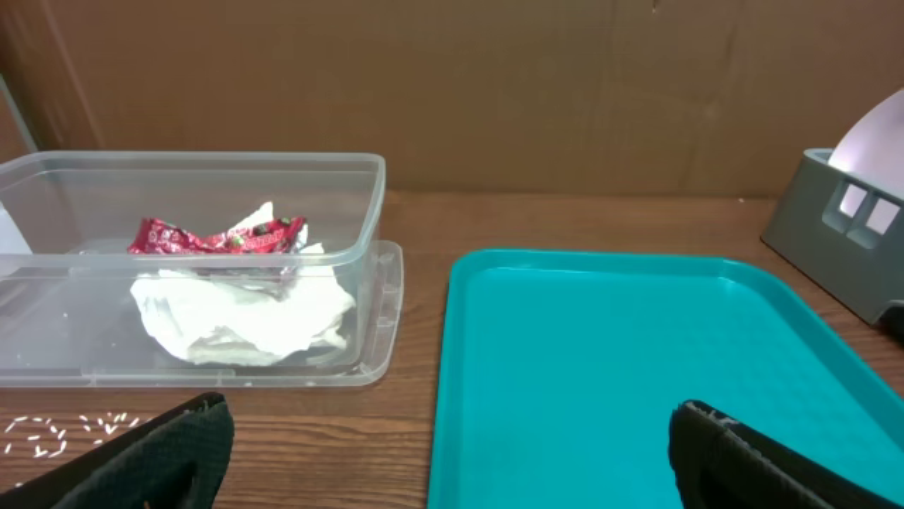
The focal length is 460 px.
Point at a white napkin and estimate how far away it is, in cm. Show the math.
Location: (218, 323)
Opposite edges: (242, 287), (244, 363)
Apparent size = √((244 − 242)² + (363 − 287)²) = 76 px
True size ≈ 5.4 cm
Depth = focal length × true size / apparent size = 460 × 5.4 / 76 = 32.7 cm
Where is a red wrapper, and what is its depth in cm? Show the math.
Location: (161, 239)
Opposite edges: (137, 236), (297, 236)
Apparent size = 297 − 137 = 160 px
True size ≈ 12.3 cm
Depth = focal length × true size / apparent size = 460 × 12.3 / 160 = 35.4 cm
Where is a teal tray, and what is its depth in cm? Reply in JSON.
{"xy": [591, 337], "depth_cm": 36.7}
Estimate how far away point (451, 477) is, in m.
0.26
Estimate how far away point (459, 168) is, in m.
0.60
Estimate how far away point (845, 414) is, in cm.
30.7
